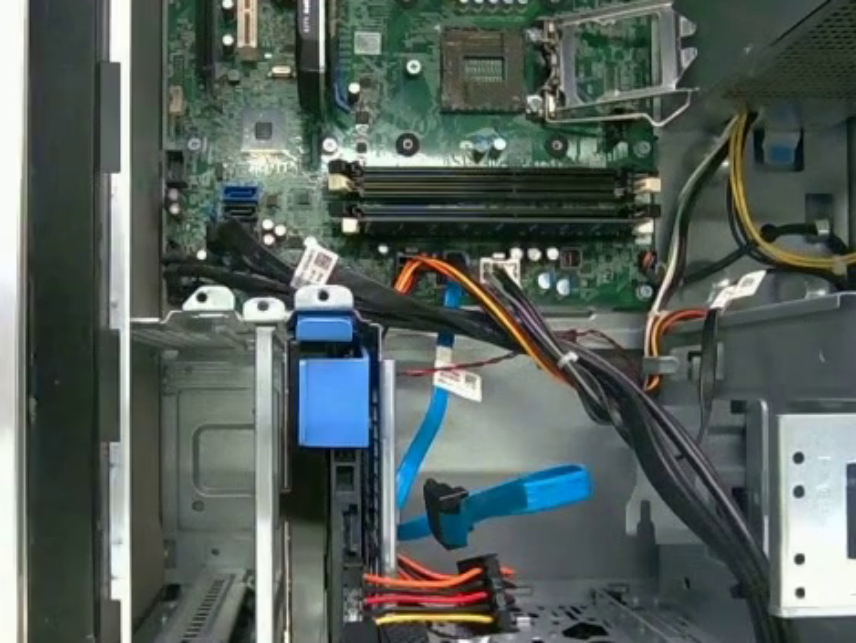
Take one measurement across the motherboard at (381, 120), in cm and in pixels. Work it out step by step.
Actual size ≈ 23.9 cm
Edge pixels: (167, 120), (647, 120)
Size in pixels = 647 − 167 = 480 px
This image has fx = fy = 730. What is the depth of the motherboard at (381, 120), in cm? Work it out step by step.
Depth = focal length × actual size ÷ size in pixels = 730 × 23.9 ÷ 480 = 36.3 cm
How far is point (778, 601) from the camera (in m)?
0.215
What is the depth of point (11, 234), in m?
0.376
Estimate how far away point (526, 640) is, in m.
0.313
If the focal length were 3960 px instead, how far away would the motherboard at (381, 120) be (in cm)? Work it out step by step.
Depth = focal length × actual size ÷ size in pixels = 3960 × 23.9 ÷ 480 = 197.2 cm
